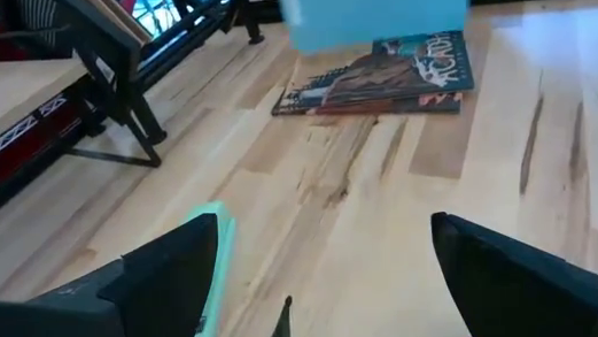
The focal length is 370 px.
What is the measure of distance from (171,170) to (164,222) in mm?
84

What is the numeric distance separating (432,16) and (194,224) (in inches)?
19.50

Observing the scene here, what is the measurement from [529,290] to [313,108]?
0.401 meters

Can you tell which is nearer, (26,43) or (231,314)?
(231,314)

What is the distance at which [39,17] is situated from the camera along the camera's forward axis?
41.5 centimetres

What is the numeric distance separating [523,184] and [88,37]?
44.5 cm

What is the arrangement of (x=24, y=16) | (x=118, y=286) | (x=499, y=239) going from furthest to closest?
(x=24, y=16) > (x=499, y=239) > (x=118, y=286)

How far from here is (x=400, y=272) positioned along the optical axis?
273 mm

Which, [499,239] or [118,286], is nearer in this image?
[118,286]

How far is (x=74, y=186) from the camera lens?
46.5 centimetres

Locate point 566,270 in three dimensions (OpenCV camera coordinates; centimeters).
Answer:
(4.9, 1.9, 7.0)

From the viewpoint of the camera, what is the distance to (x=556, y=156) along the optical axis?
1.036 ft

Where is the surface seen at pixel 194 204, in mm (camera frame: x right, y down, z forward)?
(-109, 37, 382)

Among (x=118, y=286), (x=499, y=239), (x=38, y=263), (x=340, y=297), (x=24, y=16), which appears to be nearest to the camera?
(x=118, y=286)

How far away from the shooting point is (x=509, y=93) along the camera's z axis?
0.390 m

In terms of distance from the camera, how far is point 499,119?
0.365 metres

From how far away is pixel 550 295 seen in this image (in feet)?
0.209

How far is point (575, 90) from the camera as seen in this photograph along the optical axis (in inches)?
14.54

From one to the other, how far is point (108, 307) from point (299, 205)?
290mm

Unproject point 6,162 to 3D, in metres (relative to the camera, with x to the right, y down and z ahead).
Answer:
(-0.425, -0.008, 0.516)

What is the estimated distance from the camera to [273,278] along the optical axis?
0.963ft

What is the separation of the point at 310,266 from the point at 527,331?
0.233 m

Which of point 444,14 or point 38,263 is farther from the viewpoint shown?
point 444,14
